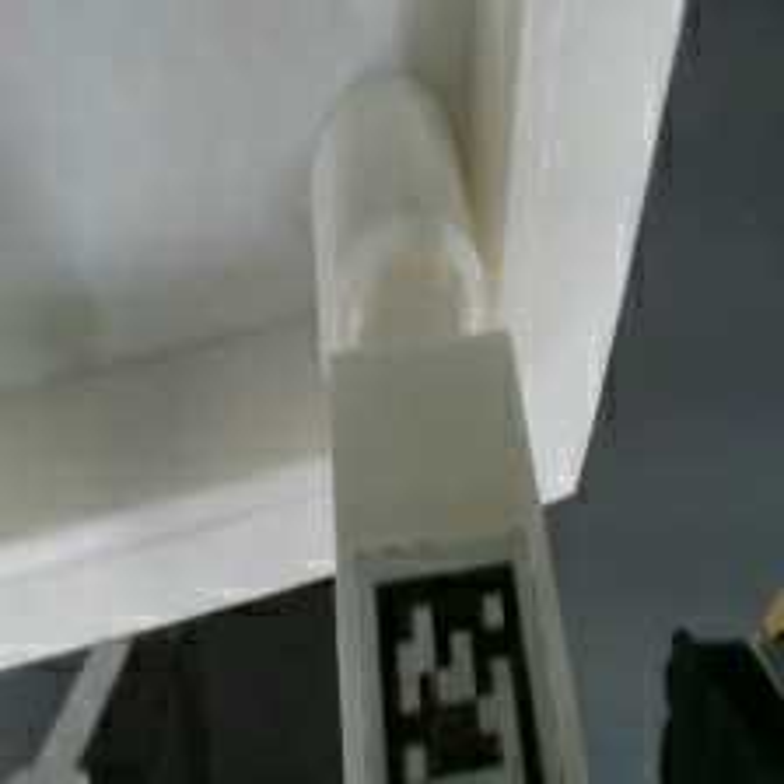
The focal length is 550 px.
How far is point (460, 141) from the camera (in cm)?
12.4
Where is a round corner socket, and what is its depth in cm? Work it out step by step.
Position in the image: (393, 194)
Edge pixels: (317, 232), (464, 198)
Size in pixels = sqrt((464 - 317)**2 + (232 - 198)**2) = 151 px
Physical size ~ 2.9 cm
Distance = focal length * physical size / size in pixels = 550 * 2.9 / 151 = 10.6 cm
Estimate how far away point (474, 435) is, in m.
0.09
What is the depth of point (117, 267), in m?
0.12
